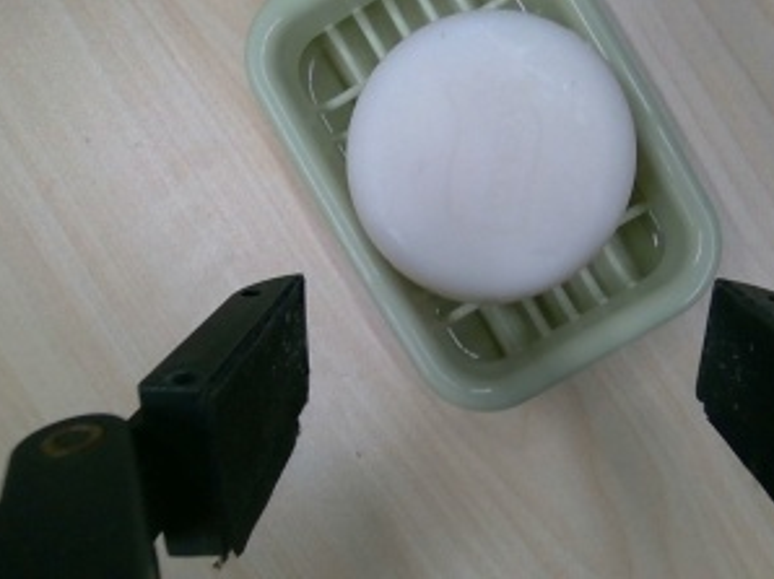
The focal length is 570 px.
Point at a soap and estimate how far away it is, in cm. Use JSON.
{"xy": [492, 154], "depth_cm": 12.1}
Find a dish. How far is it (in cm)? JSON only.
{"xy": [681, 232], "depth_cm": 14.4}
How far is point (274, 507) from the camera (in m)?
0.185
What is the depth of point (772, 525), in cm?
17.8
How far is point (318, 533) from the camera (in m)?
0.185
